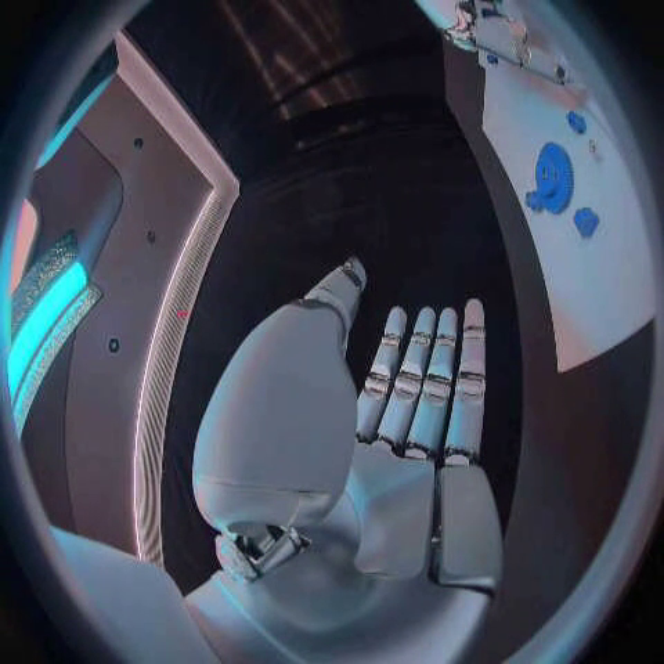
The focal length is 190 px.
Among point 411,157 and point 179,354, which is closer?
point 411,157

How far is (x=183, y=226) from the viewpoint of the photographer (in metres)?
0.989

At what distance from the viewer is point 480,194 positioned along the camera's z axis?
58.3 cm

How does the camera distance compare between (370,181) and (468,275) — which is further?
(370,181)

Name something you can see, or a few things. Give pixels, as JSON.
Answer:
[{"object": "gear", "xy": [552, 173]}, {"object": "board", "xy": [581, 277]}]

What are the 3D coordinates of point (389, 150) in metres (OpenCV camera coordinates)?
(0.307, -0.824, 0.844)

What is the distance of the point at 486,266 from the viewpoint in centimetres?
50.9

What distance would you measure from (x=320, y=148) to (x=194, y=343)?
1.369 metres

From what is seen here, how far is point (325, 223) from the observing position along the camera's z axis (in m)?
0.835

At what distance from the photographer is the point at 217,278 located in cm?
107.7

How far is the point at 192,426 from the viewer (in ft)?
2.685

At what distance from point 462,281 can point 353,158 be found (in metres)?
0.849

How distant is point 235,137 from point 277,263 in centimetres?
103.1

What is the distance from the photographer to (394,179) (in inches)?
30.16

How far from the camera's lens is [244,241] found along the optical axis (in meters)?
1.072

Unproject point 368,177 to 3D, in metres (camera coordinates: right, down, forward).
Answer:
(0.171, -0.633, 0.828)

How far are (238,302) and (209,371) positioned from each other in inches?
13.62

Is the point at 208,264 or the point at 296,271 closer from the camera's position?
the point at 296,271
